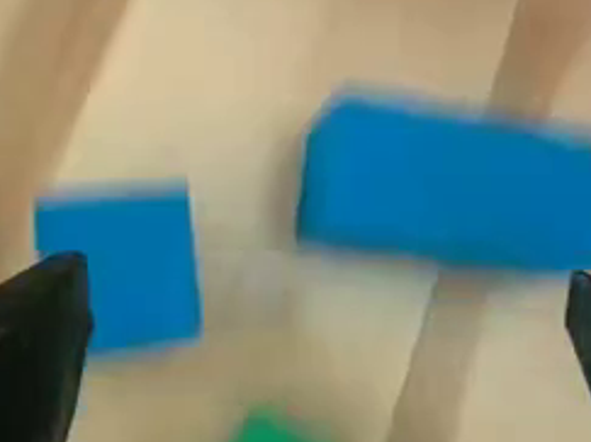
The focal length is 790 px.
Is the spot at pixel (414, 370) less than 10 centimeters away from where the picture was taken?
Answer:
no
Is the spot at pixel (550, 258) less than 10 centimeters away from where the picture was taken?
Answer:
no
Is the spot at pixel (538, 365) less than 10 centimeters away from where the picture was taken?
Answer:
no
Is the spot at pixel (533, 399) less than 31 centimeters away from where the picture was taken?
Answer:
yes
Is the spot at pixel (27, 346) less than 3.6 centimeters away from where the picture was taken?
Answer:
no
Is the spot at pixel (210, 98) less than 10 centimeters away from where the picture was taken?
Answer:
no
